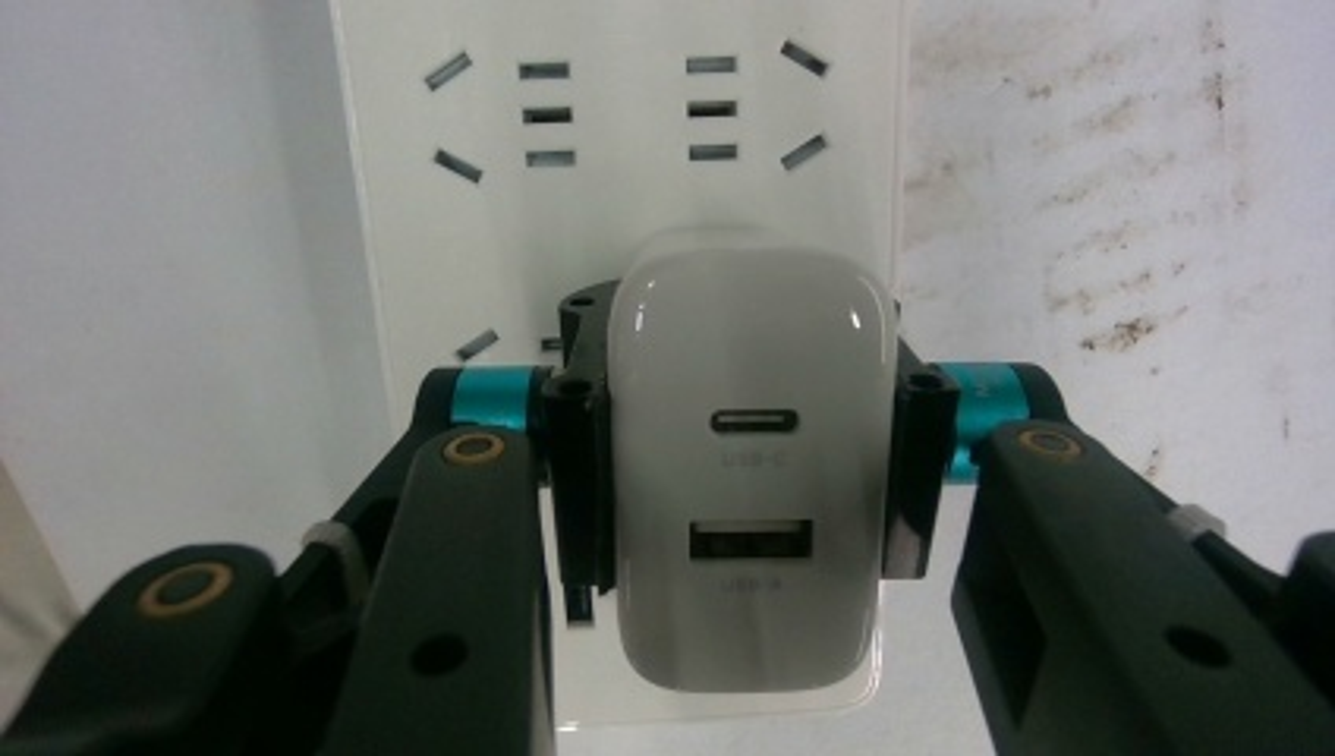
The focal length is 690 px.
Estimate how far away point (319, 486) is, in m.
0.15
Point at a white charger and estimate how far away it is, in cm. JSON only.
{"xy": [754, 319], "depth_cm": 8.0}
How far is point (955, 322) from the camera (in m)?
0.14
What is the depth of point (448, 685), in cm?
4.8
